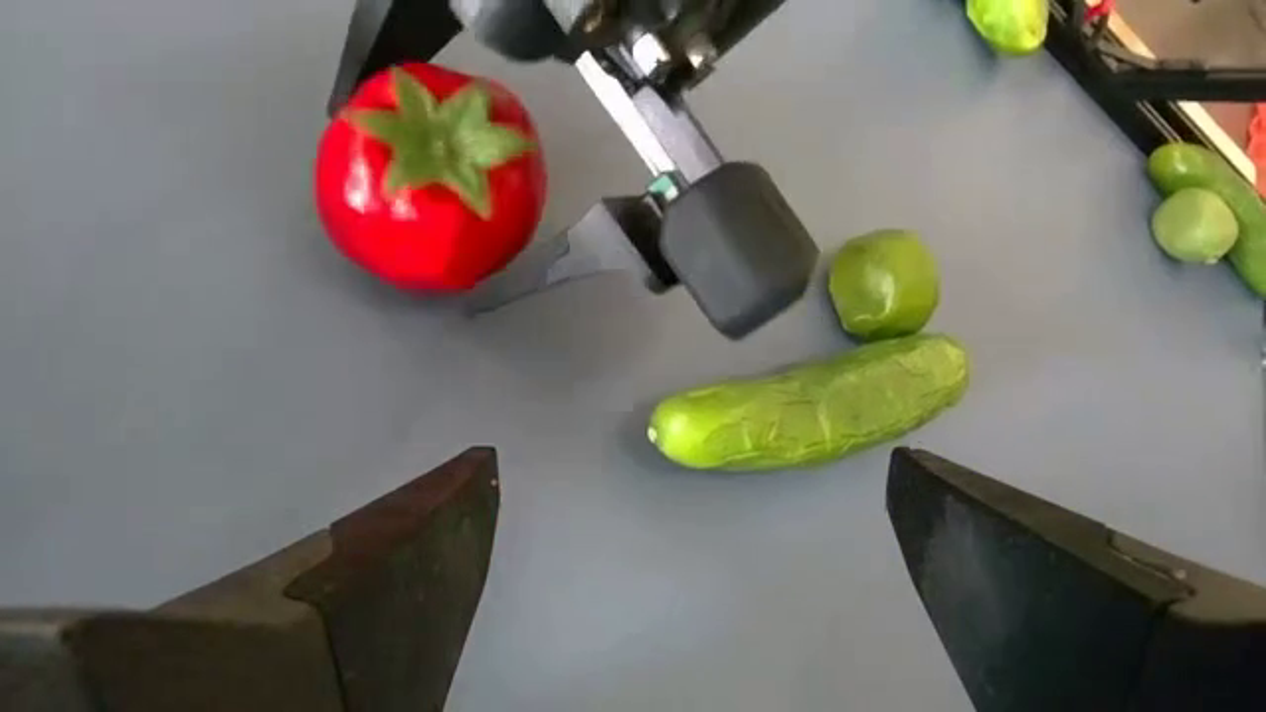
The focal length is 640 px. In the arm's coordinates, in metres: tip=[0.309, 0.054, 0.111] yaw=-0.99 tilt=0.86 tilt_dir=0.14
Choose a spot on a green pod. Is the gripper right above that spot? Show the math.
Green pod: at (802, 416)
Spot straight below the gripper: (507, 551)
Error right in the image ≈ 0.093 m
Error up in the image ≈ 0.047 m
Image right, in the arm's axes = (cos(yaw), sin(yaw)) = (cos(-0.99), sin(-0.99)) = (0.549, -0.836)
Image up, in the arm's axes = (-sin(yaw), cos(yaw)) = (0.836, 0.549)
Move = error right × image right + error up × image up = 0.093 × (0.549, -0.836) + 0.047 × (0.836, 0.549) = (0.090, -0.052) m
Goal = tip + move = (0.309, 0.054) + (0.090, -0.052) = (0.399, 0.002) m
Distance to move = √(0.090² + (-0.052)²) = 0.104 m
Lined up (within 0.02 m)? 0.104 ≥ 0.02, so no
